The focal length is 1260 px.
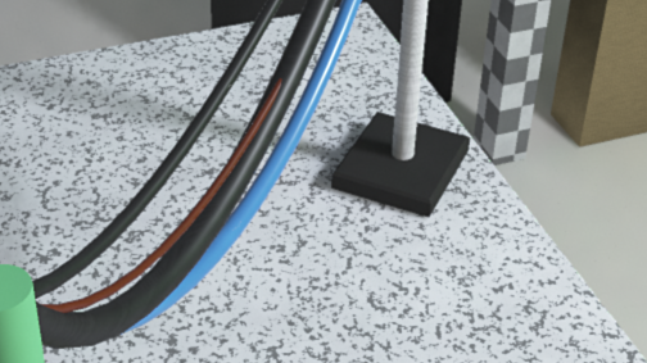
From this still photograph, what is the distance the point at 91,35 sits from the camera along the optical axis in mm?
2699

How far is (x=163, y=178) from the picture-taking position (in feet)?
1.59

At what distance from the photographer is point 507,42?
220.7 cm

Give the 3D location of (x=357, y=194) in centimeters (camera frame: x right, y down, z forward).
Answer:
(2.2, 0.8, 81.1)

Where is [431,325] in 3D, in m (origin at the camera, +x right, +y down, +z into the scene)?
(0.062, 0.083, 0.726)

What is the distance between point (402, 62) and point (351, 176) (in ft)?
0.27

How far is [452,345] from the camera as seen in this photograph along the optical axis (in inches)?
28.09

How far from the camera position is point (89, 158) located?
2.749ft

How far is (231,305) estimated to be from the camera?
2.404ft

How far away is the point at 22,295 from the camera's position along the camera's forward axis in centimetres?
39.5

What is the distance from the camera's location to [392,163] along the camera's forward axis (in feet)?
2.69

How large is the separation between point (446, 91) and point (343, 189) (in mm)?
1726

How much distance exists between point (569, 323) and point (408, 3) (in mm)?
211

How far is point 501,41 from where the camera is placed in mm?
2229

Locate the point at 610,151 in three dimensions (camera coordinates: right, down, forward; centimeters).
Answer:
(55.1, -5.7, 242.4)
